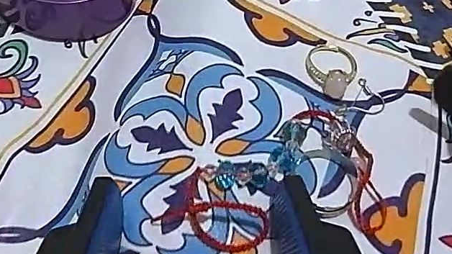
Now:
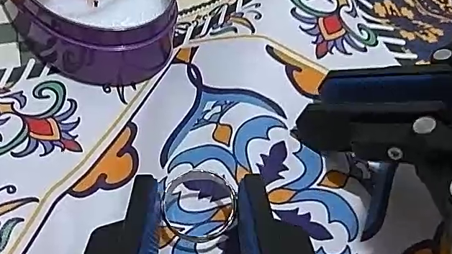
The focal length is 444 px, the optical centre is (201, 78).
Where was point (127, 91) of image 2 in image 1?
[88, 46]
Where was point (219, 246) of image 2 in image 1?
[165, 200]
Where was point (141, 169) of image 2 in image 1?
[97, 126]
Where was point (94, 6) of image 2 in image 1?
out of view
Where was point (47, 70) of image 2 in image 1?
[11, 29]
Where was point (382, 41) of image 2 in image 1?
out of view
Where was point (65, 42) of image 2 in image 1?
out of view
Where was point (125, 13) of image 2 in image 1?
out of view
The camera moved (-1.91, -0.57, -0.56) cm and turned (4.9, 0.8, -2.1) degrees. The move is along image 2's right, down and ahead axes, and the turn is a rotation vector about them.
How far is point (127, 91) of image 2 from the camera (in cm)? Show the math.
Same point in image 1: (88, 46)
Lens distortion: small
With the camera's turn undone = (88, 46) rotated by (-4.9, -0.8, 2.1) degrees = (82, 80)
Shift in x = 82 - 127 = -45 px
Pixels from centre = 82 - 201 = -119 px
Depth = (focal length * move right - pixels from centre * move ahead) / shift = (444 * (-1.91) - (-119) * (-0.56)) / (-45) = (-848.04 - 66.64) / (-45) = -914.68 / (-45) = 20.3 cm
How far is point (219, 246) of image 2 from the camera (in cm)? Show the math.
Same point in image 1: (165, 200)
Lens distortion: too large to triangulate
Depth ~ 12.6 cm
